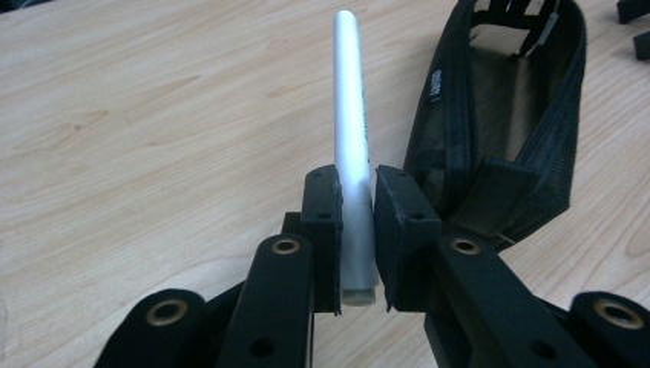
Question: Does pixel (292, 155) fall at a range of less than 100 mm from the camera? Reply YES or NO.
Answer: NO

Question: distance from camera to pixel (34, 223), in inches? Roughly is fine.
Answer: about 8 in

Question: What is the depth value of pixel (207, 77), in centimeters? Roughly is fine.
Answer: about 27 cm

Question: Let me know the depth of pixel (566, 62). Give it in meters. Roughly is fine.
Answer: about 0.18 m

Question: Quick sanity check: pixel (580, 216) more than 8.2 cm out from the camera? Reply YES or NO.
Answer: YES

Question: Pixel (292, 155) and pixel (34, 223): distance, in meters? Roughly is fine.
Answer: about 0.16 m

